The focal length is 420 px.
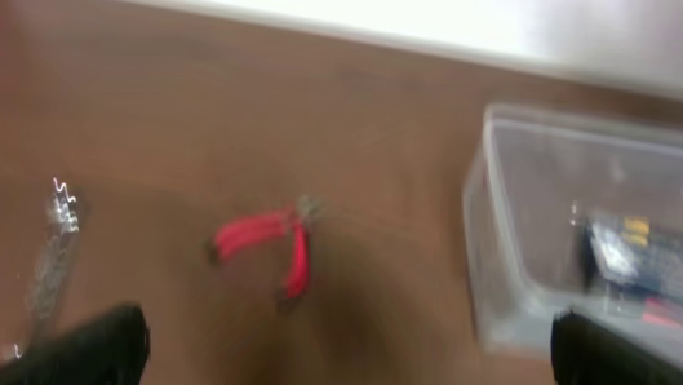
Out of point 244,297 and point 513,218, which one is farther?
point 513,218

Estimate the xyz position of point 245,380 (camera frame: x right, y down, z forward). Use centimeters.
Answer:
(-6.6, 12.9, 29.4)

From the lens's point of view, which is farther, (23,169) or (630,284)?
(23,169)

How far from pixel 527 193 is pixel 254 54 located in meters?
0.38

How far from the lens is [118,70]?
49.6 centimetres

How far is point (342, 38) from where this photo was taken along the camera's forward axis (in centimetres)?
60.4

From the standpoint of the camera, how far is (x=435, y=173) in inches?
17.54

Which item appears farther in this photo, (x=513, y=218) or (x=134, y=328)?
(x=513, y=218)

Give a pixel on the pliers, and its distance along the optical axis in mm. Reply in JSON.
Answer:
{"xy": [251, 230], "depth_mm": 373}

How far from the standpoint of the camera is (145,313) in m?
0.32

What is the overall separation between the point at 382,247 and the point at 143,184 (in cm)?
22.8

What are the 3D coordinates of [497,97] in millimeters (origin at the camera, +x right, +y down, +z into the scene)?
(210, -127, 552)

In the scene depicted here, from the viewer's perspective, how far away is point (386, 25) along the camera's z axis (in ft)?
1.93

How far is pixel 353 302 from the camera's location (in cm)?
34.0

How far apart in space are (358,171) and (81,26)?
421 mm

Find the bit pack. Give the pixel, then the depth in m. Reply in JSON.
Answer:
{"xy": [660, 264], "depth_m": 0.379}

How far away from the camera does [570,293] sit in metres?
0.36

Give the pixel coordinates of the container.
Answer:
(492,244)

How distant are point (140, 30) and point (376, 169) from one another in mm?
378

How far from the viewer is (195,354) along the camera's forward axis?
11.84 inches
